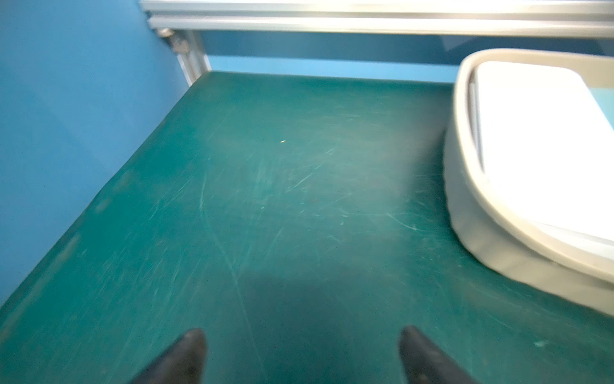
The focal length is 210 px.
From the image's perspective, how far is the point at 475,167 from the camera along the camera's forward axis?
0.483ft

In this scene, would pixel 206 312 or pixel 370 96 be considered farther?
pixel 370 96

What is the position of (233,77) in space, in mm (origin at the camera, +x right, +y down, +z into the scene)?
(-108, -174, 330)

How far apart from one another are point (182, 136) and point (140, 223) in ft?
0.375

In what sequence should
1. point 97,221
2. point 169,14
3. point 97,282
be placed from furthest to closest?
point 169,14, point 97,221, point 97,282

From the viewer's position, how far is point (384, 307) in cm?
14.4

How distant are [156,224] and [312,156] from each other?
158 millimetres

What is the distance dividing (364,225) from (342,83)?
21.1cm

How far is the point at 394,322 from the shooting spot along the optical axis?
13.9 centimetres

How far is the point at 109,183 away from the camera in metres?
0.230

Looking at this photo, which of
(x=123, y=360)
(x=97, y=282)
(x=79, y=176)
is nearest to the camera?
(x=123, y=360)

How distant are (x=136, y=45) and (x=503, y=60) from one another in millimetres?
442

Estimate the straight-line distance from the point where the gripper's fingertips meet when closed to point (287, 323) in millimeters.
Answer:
53

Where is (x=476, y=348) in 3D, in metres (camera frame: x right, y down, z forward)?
(0.105, 0.085, 0.130)

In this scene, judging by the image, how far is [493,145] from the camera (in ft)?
0.574

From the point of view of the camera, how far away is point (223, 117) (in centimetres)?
27.6

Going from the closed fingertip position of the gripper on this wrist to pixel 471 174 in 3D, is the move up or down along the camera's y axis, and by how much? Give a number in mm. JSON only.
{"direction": "up", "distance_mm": 66}

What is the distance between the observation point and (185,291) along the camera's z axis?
0.517ft

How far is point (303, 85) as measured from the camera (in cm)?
30.5

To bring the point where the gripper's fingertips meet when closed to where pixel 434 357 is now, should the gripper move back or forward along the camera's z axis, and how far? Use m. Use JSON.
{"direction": "back", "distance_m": 0.025}

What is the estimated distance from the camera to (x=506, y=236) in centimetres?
13.3

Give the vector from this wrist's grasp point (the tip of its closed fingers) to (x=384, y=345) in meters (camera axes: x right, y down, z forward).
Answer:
(0.049, 0.033, 0.036)

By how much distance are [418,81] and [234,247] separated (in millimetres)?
314

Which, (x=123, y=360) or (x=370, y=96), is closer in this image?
(x=123, y=360)

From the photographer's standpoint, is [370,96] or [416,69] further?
[416,69]

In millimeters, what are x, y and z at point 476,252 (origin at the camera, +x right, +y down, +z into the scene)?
(126, 36, 157)

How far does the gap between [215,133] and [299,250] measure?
17.6 cm
